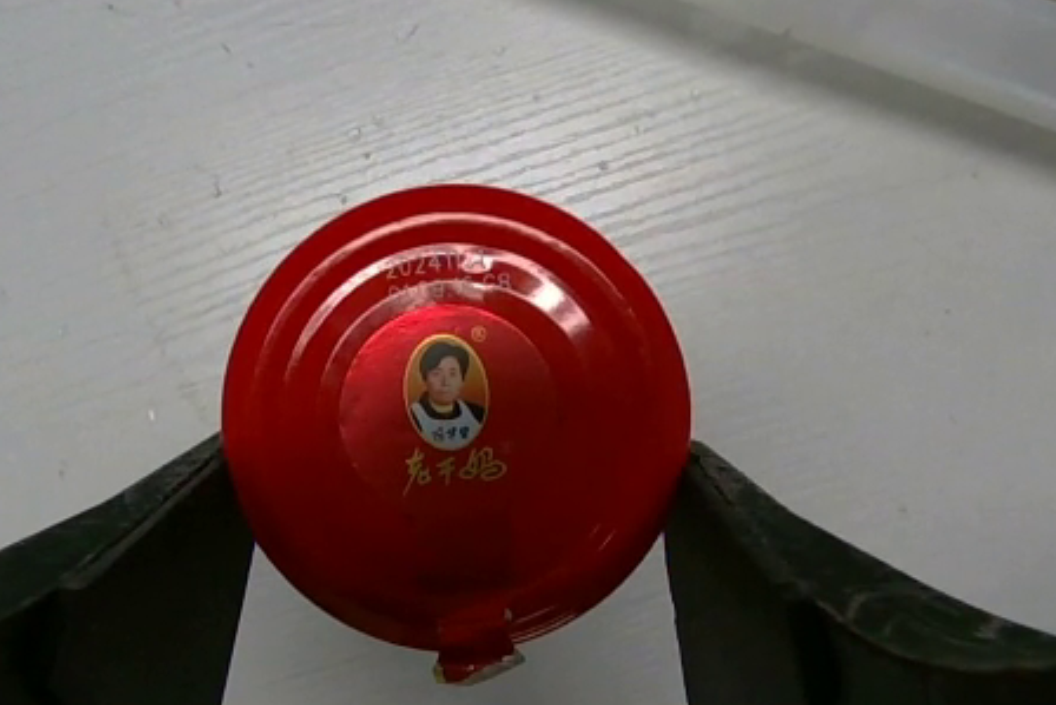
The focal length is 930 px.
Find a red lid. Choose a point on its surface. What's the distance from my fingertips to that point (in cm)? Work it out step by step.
Where the fingertips would meet: pixel (460, 457), depth ≈ 14.9 cm
Red lid: pixel (456, 392), depth ≈ 12.6 cm
Forward = object depth - fingertip depth = 12.6 - 14.9 = -2.3 cm
Right of the fingertips ≈ 0.0 cm
Down from the fingertips ≈ -1.1 cm
Total distance = √(forward² + right² + down²) = √((-2.3)² + 0.0² + (-1.1)²) = 2.5 cm
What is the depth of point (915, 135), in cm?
26.5
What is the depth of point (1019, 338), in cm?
26.7
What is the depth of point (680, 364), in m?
0.13
